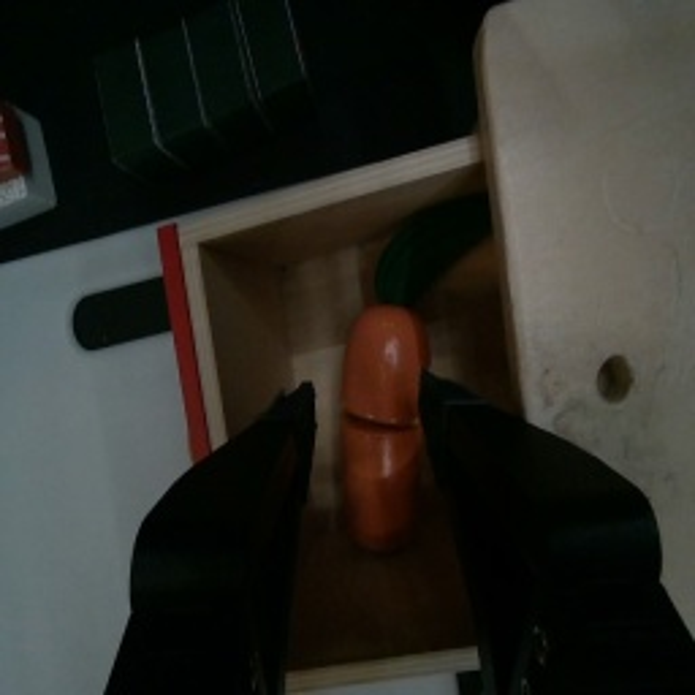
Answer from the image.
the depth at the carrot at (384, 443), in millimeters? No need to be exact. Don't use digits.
one hundred seventy-five millimetres
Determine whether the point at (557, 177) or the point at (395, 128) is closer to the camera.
the point at (557, 177)
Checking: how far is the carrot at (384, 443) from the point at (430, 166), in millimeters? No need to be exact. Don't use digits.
eighty-four millimetres
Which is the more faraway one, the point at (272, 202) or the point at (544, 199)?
the point at (272, 202)
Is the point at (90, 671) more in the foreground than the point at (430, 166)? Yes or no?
no
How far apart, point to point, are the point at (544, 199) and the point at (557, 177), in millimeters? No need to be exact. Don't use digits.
five millimetres
